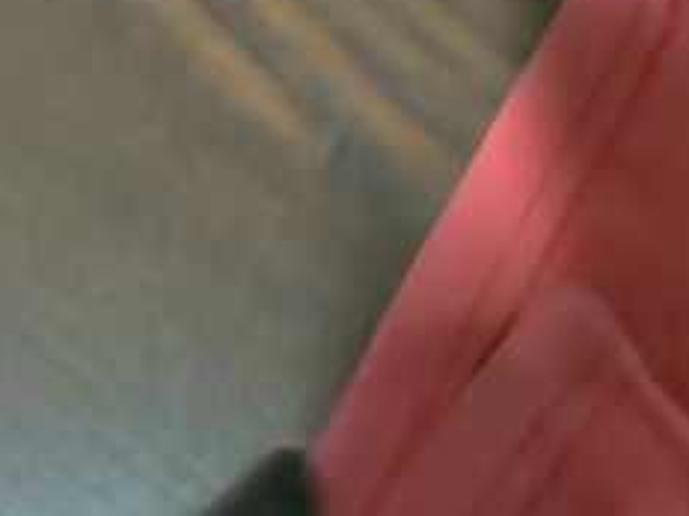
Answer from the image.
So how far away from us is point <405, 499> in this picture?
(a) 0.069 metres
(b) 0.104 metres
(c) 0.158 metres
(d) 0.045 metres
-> c
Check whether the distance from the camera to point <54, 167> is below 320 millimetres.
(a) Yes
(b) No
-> a
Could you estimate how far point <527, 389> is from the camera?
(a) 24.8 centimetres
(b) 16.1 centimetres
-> b
